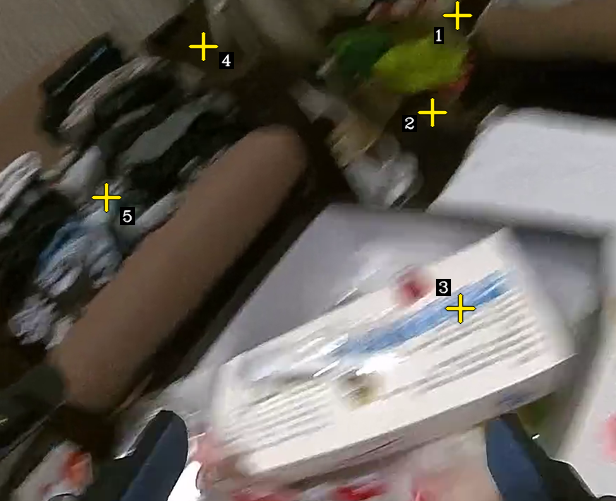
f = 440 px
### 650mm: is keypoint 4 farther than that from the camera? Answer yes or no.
Yes.

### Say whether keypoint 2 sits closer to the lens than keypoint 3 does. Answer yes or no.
No.

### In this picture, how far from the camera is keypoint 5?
943mm.

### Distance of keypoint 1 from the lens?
1056mm.

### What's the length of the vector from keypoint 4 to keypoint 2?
783mm.

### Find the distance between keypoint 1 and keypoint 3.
1099mm.

